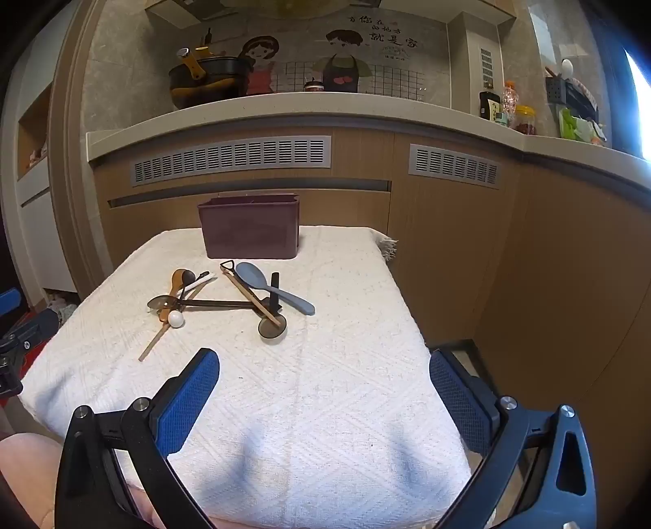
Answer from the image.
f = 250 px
Tell me the distance from the viewpoint to the bin near (250, 232). (Unit: centimeters)
Answer:
42.1 cm.
Tell me the distance from the viewpoint to the point at (166, 190). (Unit: centimeters)
Answer:
57.5 cm.
Tell me the distance from the viewpoint to the point at (370, 488). (Unit: centimeters)
Answer:
12.7 cm.
Tell me the distance from the viewpoint to the point at (475, 181). (Unit: centimeters)
Answer:
55.2 cm.
Tell me the distance from the viewpoint to the point at (219, 235). (Unit: centimeters)
Answer:
42.3 cm.
